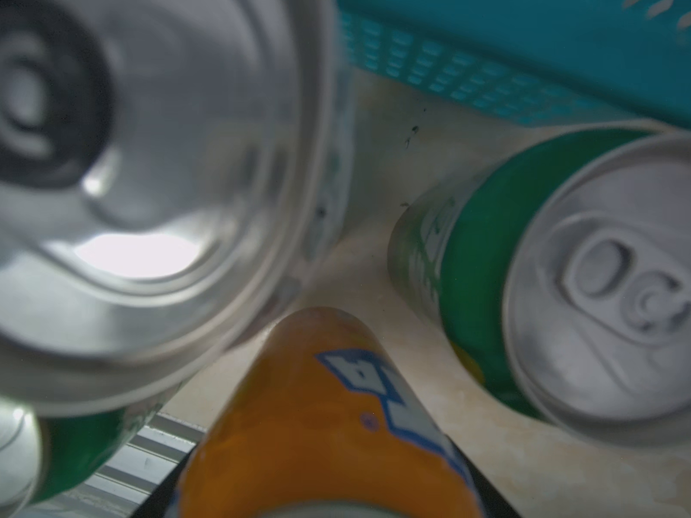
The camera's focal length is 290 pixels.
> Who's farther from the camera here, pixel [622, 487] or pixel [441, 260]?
Pixel [622, 487].
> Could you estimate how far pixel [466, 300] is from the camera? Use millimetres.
Roughly 67 mm.
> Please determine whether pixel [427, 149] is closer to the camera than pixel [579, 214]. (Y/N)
N.
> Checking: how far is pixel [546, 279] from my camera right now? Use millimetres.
Roughly 59 mm.
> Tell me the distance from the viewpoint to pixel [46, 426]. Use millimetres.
Roughly 59 mm.
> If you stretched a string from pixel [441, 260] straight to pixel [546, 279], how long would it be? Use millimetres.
Roughly 23 mm.
